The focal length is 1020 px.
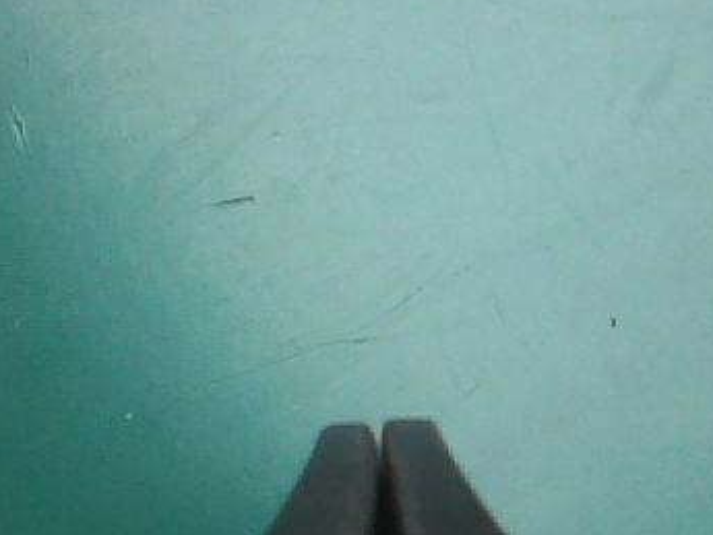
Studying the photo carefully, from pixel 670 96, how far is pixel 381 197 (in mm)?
69

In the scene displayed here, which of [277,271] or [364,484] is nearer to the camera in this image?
[364,484]

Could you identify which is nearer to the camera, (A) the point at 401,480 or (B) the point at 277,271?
(A) the point at 401,480

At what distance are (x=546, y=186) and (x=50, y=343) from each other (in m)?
0.110

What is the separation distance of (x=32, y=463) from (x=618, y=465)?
0.385 feet

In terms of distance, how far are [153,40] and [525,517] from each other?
0.131 meters

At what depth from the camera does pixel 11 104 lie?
0.227m

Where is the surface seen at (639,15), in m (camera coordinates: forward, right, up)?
(0.232, 0.065, 0.058)

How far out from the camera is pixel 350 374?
21.2cm

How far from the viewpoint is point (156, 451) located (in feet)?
0.683

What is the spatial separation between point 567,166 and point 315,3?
6.9 centimetres

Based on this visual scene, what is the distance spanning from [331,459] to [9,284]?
0.133 metres

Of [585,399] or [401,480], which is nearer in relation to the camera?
[401,480]

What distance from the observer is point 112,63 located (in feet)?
0.753

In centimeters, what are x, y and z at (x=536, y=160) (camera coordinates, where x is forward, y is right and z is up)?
(22.4, 4.0, 2.4)

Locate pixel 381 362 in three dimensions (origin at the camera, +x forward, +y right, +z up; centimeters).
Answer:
(21.2, 0.5, -2.0)

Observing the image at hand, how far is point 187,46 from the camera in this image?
0.230 metres

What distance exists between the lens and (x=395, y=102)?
0.745 feet

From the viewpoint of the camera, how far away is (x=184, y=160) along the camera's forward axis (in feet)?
0.734

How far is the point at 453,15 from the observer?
232 mm

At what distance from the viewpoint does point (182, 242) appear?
8.62 inches
